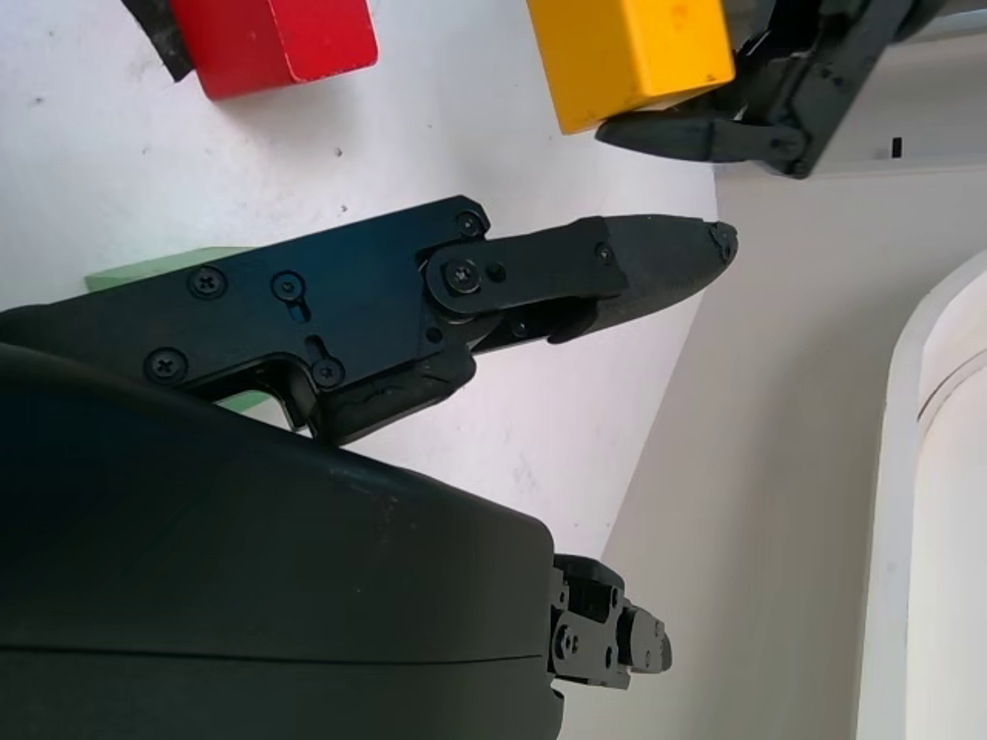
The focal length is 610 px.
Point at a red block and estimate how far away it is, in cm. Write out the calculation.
Location: (249, 45)
Endpoints: (188, 50), (377, 50)
Apparent span = 377 - 188 = 189 px
Physical span ≈ 6.7 cm
Depth = focal length · physical span / apparent span = 610 · 6.7 / 189 = 21.6 cm
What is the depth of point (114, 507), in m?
0.051
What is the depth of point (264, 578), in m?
0.059
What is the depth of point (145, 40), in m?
0.208
